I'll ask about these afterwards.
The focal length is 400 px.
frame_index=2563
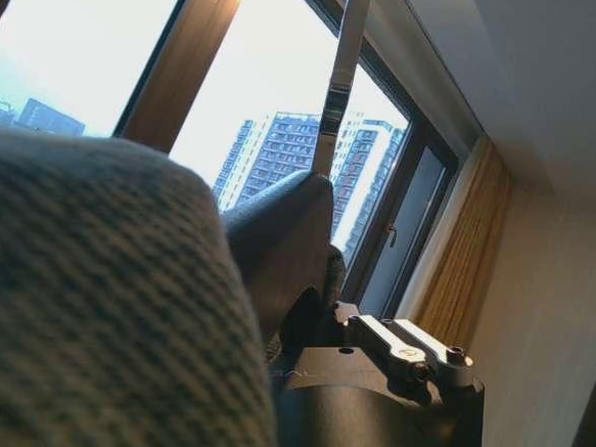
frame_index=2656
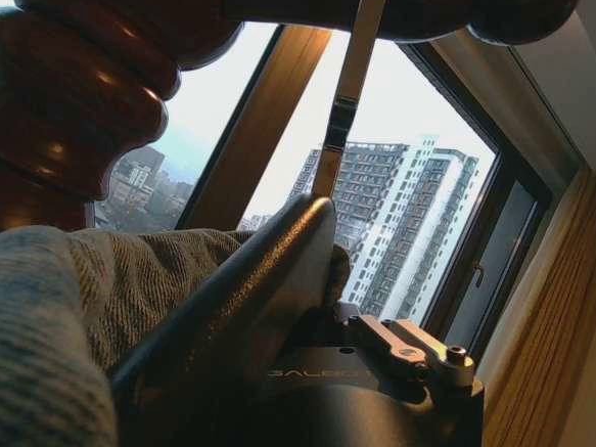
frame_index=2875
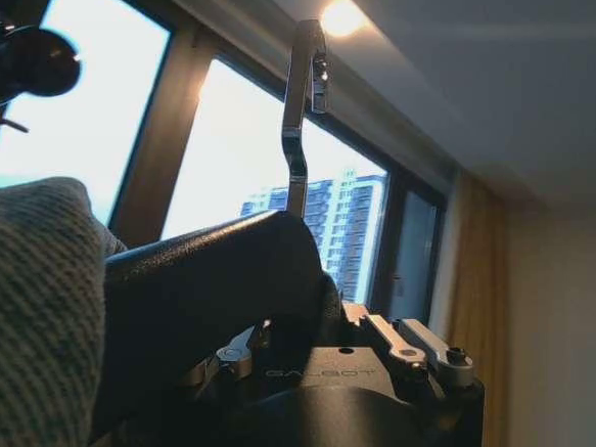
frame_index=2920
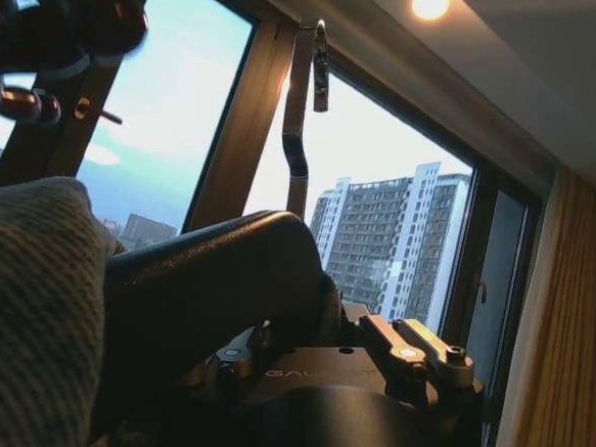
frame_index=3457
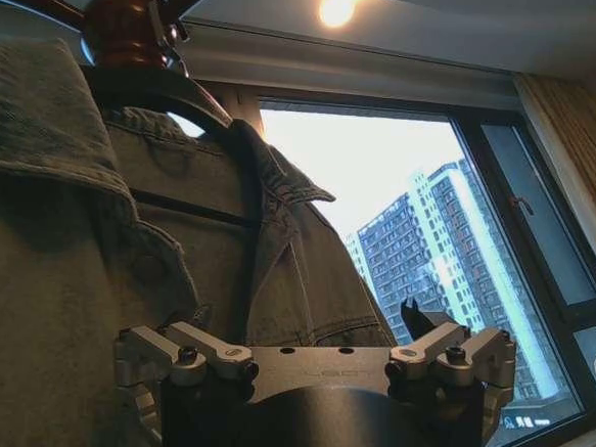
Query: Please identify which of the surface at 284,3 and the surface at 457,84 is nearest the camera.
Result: The surface at 284,3
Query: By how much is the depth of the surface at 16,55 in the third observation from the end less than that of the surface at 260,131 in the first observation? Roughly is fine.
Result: 1.4 m
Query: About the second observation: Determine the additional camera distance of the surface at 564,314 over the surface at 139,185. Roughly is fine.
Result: 0.9 m
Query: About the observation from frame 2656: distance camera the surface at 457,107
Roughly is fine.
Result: 1.8 m
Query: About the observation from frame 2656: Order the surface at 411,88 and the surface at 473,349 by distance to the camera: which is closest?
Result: The surface at 411,88
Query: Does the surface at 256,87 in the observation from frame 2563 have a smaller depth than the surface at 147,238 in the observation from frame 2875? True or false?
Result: False
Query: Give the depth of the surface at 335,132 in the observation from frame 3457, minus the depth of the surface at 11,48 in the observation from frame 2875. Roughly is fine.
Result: 1.7 m
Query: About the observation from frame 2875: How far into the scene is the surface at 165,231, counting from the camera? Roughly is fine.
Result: 1.3 m
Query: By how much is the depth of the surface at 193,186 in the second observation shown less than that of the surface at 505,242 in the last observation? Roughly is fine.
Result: 0.8 m
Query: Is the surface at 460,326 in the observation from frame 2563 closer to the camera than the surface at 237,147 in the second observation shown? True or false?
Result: False
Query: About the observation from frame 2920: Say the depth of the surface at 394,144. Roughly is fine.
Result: 1.8 m
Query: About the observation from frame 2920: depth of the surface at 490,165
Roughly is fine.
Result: 2.1 m
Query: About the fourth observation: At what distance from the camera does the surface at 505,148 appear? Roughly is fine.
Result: 2.0 m
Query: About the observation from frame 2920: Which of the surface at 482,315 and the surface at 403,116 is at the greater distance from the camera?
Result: The surface at 482,315
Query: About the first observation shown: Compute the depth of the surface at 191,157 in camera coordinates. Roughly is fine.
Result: 1.3 m
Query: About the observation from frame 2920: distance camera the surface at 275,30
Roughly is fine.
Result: 1.4 m
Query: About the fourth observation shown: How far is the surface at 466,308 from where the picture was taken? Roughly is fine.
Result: 2.0 m
